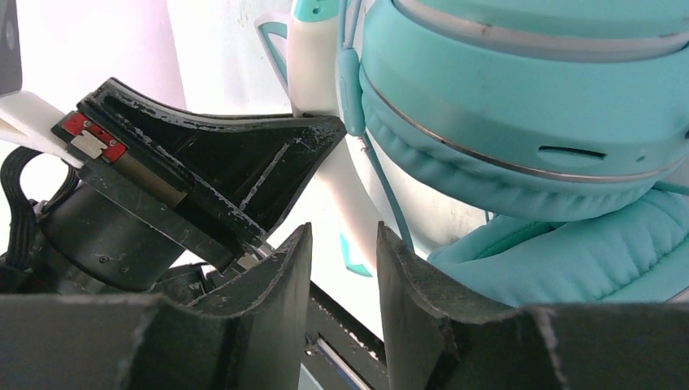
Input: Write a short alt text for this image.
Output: Black gripper parts beside a pair of teal headphones.
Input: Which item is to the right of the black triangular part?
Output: The teal headphones
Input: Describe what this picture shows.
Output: A close wrist-camera view shows teal padded headphones on a white surface with teal markings, with a black triangular gripper part at the left and dark gripper fingers along the bottom edge.
Input: For the point at (171, 86) and the ear cup near (528, 98), which is farther from the camera?
Output: The point at (171, 86), by depth.
